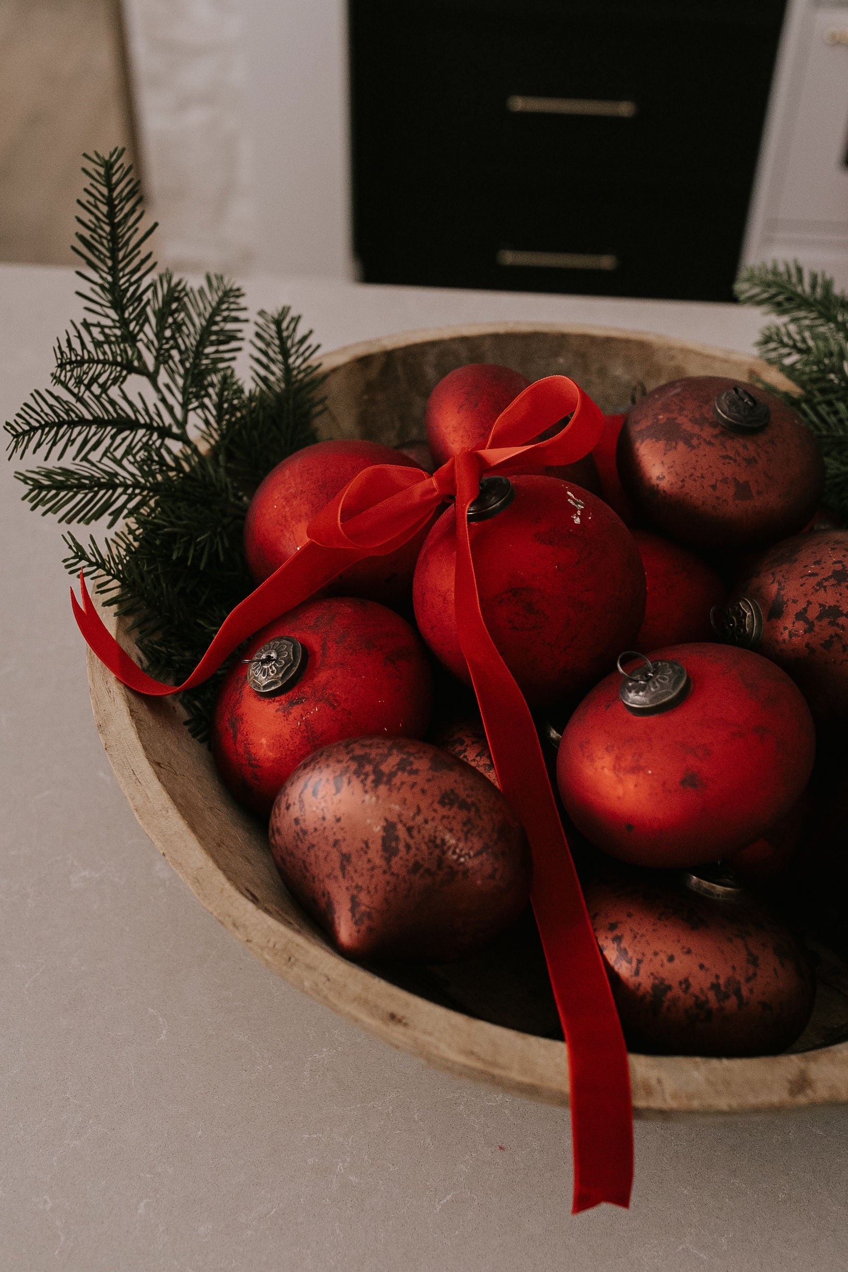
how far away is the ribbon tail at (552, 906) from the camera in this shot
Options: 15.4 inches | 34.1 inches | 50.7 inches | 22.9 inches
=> 22.9 inches
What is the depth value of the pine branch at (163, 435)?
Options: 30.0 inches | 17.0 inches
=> 30.0 inches
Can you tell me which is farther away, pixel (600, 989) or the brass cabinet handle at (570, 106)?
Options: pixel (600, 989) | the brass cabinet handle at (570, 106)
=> the brass cabinet handle at (570, 106)
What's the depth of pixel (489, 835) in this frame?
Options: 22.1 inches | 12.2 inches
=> 22.1 inches
